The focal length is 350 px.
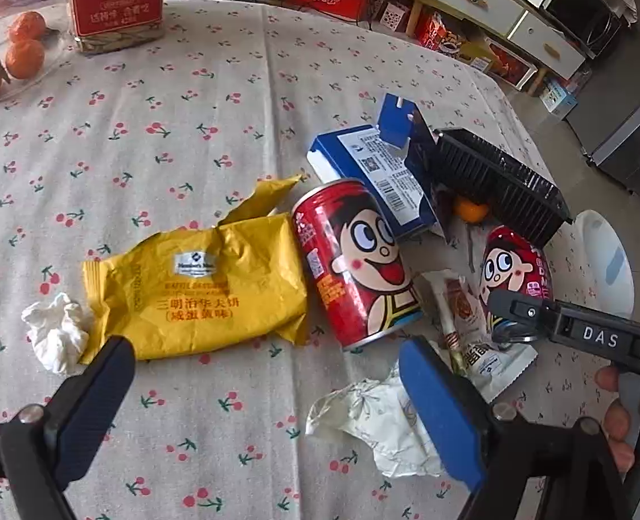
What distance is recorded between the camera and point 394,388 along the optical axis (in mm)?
159

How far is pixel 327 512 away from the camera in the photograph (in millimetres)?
156

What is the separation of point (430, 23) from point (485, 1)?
250 millimetres

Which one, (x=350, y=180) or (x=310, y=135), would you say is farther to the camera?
(x=310, y=135)

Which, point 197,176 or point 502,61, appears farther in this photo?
point 502,61

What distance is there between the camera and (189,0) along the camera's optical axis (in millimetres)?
298

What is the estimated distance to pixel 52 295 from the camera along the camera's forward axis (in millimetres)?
151

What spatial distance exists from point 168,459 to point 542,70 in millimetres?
1881

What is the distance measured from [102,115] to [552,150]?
156.0cm

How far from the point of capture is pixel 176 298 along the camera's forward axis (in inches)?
6.58

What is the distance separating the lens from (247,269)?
184 mm

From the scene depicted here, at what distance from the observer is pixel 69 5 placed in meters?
0.175

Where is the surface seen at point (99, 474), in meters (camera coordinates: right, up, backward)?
(-0.104, -0.110, -0.125)

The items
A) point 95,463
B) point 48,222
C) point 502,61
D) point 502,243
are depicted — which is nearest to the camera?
point 95,463

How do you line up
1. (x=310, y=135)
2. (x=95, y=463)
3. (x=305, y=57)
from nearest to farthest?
1. (x=95, y=463)
2. (x=310, y=135)
3. (x=305, y=57)

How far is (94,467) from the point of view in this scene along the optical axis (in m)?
0.125

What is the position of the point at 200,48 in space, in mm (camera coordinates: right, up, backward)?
(-104, 196, -267)

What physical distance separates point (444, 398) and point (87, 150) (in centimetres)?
24.6

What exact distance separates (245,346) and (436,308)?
0.124 metres

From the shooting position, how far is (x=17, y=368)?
12.8 centimetres

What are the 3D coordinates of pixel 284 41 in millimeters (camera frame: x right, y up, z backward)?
(-29, 225, -311)

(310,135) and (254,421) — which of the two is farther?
(310,135)

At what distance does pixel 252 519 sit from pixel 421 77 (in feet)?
1.466
